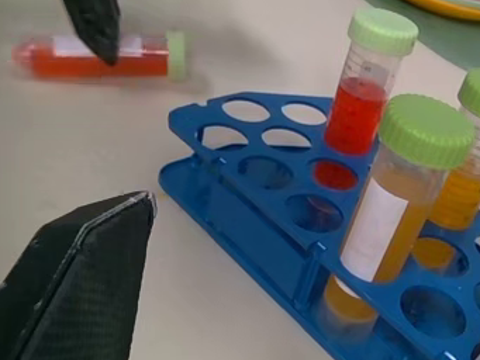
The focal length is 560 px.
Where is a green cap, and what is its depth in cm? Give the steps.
Pixel: (421, 130)
Edges: (384, 111), (467, 152)
Size in pixels = √((467 − 384)² + (152 − 111)²) = 93 px
Real size ≈ 3.4 cm
Depth = focal length × real size / size in pixels = 560 × 3.4 / 93 = 20.5 cm
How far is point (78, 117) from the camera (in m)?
0.360
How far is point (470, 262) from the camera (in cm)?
26.8
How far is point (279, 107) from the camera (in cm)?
34.5
